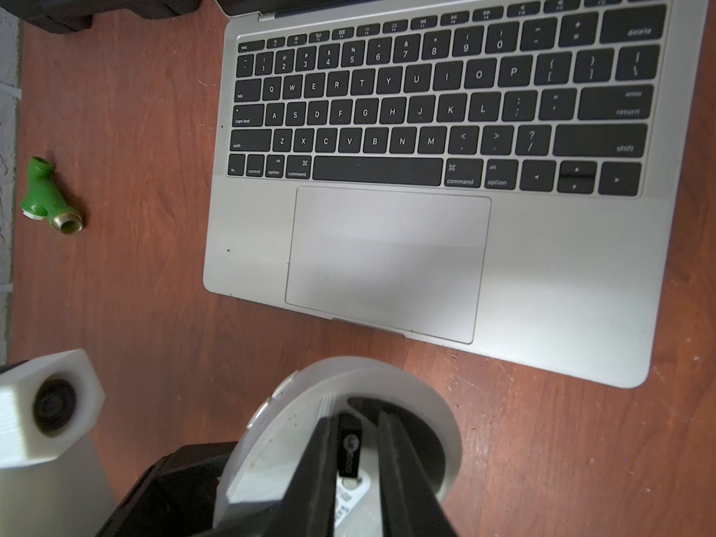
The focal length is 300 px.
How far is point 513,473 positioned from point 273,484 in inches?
6.31

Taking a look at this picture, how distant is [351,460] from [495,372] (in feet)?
0.450

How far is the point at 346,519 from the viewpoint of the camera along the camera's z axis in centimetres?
9.7

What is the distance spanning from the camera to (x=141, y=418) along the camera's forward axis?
0.298m

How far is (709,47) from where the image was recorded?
15.2 centimetres

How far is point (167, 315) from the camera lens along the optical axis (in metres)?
0.285

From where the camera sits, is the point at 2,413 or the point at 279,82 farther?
the point at 279,82

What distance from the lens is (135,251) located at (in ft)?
0.979

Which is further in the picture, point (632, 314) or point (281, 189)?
point (281, 189)

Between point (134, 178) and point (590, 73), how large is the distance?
0.375 metres

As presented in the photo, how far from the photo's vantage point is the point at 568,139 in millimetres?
169

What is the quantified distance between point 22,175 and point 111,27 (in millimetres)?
205

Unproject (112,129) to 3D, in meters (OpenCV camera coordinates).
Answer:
(-0.251, -0.133, 0.307)

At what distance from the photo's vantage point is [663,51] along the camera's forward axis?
0.508 ft

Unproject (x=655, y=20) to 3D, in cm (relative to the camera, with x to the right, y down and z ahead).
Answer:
(15.7, -12.2, 15.5)

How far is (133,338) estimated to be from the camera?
0.988 ft

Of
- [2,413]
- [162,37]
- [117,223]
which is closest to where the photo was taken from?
[2,413]
